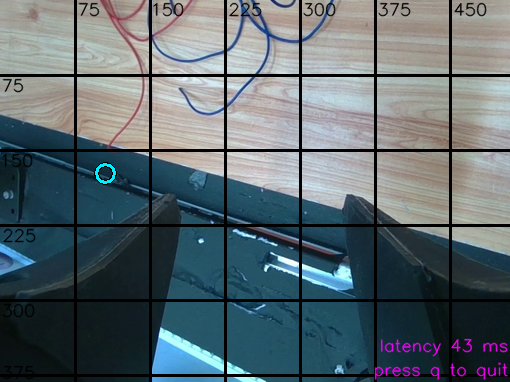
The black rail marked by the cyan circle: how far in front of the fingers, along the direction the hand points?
16.8 cm
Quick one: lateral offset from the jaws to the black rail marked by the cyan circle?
16.2 cm left
